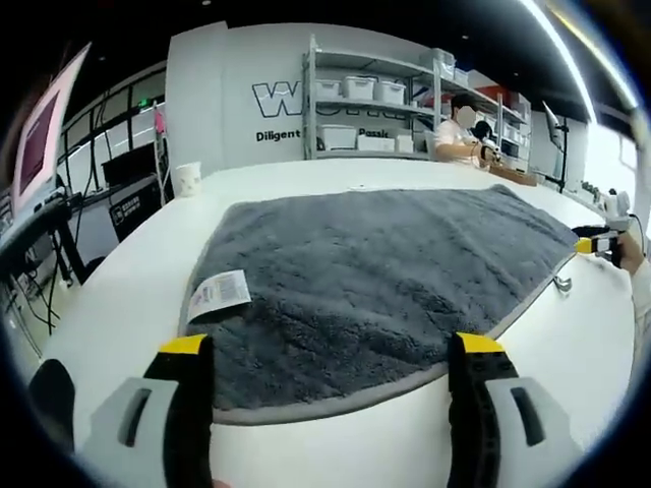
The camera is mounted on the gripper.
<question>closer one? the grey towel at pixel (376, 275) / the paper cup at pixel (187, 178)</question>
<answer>It looks like the grey towel is nearer.</answer>
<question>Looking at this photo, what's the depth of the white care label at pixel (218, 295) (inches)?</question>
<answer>5.3 inches, roughly.</answer>
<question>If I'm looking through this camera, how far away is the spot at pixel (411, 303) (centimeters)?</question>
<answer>14.0 centimeters from the camera.</answer>
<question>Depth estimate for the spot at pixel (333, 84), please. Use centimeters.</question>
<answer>I'd say 179.7 centimeters.</answer>
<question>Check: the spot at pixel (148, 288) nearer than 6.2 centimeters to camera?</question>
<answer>no</answer>
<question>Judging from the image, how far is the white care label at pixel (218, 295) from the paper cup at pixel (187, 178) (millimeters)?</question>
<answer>I get 467 millimeters.</answer>
